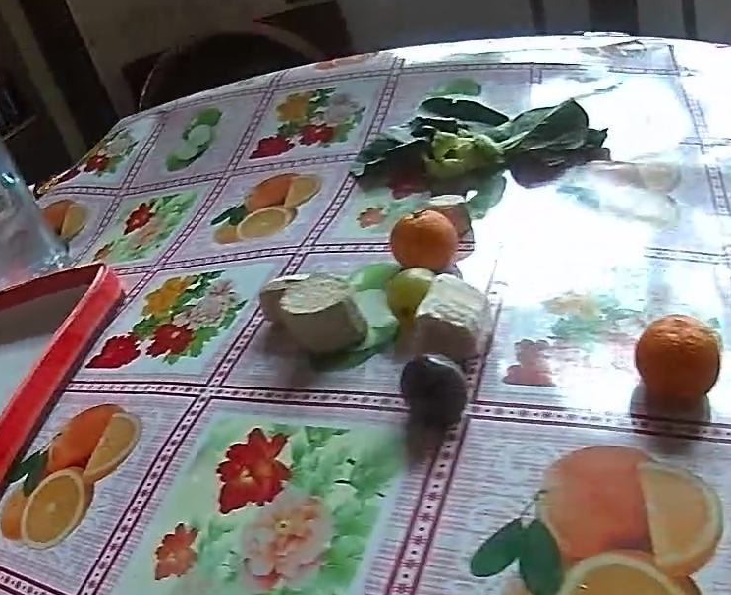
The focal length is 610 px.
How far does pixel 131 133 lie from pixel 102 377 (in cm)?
37.8

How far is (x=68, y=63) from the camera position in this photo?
169.6cm

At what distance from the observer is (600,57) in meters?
0.475

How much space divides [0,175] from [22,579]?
0.337 m

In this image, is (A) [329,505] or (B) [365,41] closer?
(A) [329,505]

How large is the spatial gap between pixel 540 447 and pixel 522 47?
425 millimetres

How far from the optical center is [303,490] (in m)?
0.219

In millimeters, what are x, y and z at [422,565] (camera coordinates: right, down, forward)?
(19, 85, 180)

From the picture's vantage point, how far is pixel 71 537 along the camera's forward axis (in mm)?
227

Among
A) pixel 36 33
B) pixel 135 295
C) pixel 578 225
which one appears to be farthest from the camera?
pixel 36 33

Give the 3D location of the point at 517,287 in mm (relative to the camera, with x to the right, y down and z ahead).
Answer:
(74, -7, 293)

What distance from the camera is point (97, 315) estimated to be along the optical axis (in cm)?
35.9

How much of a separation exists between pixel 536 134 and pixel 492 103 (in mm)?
84

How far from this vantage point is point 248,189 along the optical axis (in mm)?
479

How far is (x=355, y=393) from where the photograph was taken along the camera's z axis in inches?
10.11

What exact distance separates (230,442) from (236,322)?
0.306ft

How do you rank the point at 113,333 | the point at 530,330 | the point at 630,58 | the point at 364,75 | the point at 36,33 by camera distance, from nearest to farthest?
the point at 530,330, the point at 113,333, the point at 630,58, the point at 364,75, the point at 36,33

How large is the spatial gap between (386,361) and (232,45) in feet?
5.712

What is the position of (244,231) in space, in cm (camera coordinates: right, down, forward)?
(-8.5, -4.9, 42.7)

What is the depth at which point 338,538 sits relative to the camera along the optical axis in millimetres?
196

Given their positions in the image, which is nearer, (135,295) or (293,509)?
(293,509)

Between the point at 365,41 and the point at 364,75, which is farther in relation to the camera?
the point at 365,41

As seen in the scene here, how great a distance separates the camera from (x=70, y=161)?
168.7 cm
